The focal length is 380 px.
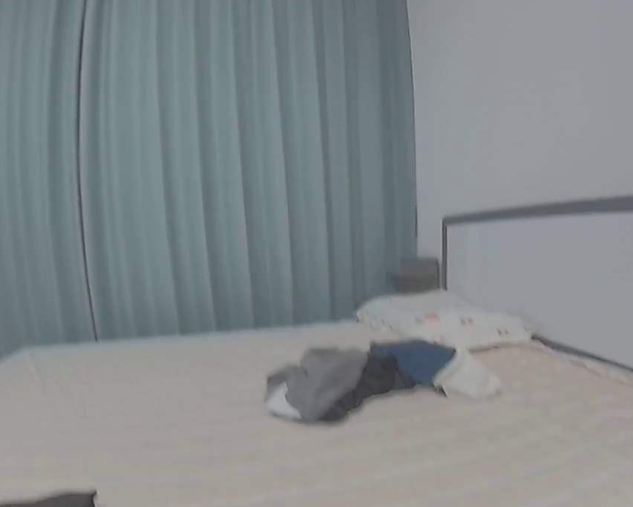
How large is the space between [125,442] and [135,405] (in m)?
0.193

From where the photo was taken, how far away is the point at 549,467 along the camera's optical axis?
461 millimetres

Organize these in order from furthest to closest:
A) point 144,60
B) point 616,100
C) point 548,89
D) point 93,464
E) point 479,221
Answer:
point 144,60, point 479,221, point 548,89, point 616,100, point 93,464

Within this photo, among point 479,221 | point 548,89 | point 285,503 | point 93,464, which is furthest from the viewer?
point 479,221

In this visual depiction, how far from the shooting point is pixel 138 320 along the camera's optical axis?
1.736 metres

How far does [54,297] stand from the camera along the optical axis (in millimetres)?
1643

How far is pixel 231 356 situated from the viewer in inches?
46.86

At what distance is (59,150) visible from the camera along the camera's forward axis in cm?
166.1

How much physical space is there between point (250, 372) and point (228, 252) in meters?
0.936

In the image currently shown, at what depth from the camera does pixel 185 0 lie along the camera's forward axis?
1.794 m

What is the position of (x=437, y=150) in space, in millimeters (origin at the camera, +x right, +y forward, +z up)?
(578, 1854, 512)

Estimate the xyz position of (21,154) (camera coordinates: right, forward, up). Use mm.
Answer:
(-1398, 1611, 540)

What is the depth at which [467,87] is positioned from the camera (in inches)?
61.66

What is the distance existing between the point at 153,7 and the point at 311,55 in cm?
82.6

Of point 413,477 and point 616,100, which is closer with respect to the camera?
point 413,477

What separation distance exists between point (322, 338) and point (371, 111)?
1255 millimetres

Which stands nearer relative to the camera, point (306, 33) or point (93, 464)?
point (93, 464)

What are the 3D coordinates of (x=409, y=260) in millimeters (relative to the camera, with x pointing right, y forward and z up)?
(508, 2096, -30)

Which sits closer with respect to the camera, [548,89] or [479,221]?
[548,89]

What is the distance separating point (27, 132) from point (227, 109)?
3.210 feet

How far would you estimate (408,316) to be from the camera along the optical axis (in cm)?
125.7

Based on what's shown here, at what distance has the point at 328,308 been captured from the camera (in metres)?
1.973

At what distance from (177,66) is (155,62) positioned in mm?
112
